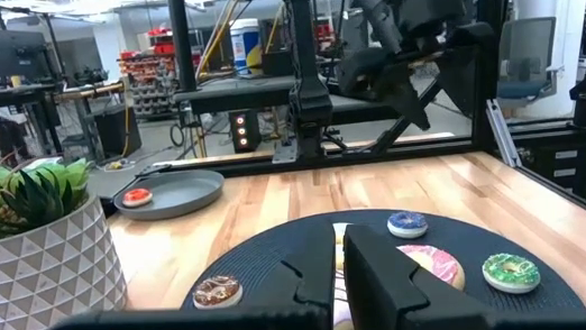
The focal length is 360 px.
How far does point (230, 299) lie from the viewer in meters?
0.38

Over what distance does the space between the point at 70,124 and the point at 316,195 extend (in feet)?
14.12

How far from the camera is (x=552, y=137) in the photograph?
74.2cm

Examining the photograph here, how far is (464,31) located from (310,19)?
331 mm

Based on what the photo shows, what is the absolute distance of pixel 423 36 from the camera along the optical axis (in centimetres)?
41.0

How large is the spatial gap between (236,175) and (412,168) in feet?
1.20

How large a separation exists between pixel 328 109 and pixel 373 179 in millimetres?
169

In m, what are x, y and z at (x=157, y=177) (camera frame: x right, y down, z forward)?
(-0.275, 0.027, 0.751)

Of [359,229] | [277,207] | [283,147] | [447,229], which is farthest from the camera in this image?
[283,147]

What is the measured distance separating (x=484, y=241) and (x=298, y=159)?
42.7 cm

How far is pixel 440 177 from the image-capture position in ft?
2.12

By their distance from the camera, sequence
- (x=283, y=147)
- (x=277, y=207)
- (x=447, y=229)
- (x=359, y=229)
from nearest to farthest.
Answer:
(x=359, y=229)
(x=447, y=229)
(x=277, y=207)
(x=283, y=147)

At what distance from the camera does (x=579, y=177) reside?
786 mm

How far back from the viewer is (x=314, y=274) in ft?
0.23

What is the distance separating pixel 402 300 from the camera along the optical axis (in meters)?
0.06

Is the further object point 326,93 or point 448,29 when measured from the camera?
point 326,93

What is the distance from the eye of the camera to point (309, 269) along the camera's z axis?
7.1 centimetres

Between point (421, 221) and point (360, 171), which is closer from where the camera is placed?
point (421, 221)

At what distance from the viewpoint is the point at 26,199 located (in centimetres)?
35.1

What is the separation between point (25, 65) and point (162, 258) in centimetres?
401.8

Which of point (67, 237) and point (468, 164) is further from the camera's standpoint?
point (468, 164)

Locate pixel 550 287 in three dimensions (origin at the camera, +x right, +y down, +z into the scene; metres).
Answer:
(0.252, 0.120, 0.339)

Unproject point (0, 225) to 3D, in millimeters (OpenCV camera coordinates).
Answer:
(-273, 56, 347)
